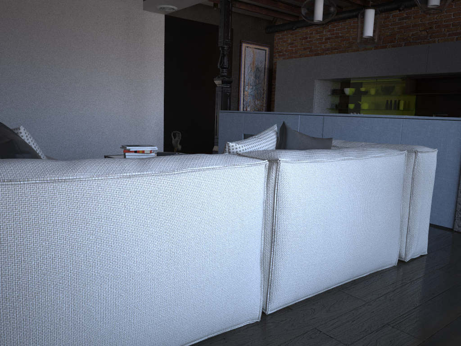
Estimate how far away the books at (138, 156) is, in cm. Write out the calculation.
Edge pixels: (123, 155), (156, 155)
Physical size: about 28.7 cm
Size in pixels = 156 - 123 = 33 px
Focal length: about 400 px
Depth = focal length * physical size / size in pixels = 400 * 28.7 / 33 = 347.9 cm
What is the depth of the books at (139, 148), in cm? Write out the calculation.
Edge pixels: (121, 148), (157, 148)
Physical size: about 32.2 cm
Size in pixels = 157 - 121 = 36 px
Depth = focal length * physical size / size in pixels = 400 * 32.2 / 36 = 357.8 cm
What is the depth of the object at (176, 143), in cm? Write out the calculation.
Edge pixels: (176, 130), (177, 153)
Physical size: about 21.6 cm
Size in pixels = sqrt((177 - 176)^2 + (153 - 130)^2) = 23 px
Depth = focal length * physical size / size in pixels = 400 * 21.6 / 23 = 375.7 cm
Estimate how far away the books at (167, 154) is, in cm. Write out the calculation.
Edge pixels: (156, 154), (178, 154)
Physical size: about 20.5 cm
Size in pixels = 178 - 156 = 22 px
Depth = focal length * physical size / size in pixels = 400 * 20.5 / 22 = 372.7 cm
